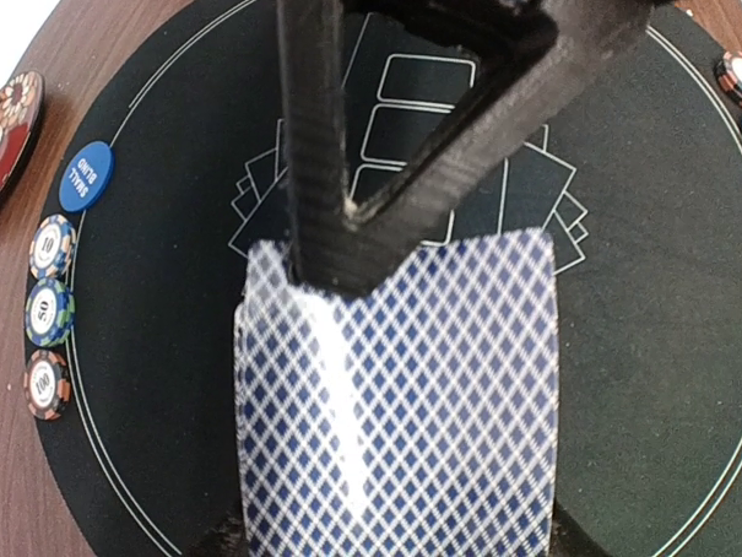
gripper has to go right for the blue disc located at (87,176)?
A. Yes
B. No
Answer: B
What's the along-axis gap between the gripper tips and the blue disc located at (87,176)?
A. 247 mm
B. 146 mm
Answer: B
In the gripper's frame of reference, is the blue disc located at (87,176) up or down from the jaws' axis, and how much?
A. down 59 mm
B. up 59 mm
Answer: B
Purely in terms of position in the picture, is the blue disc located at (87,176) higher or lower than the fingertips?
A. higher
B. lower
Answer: A
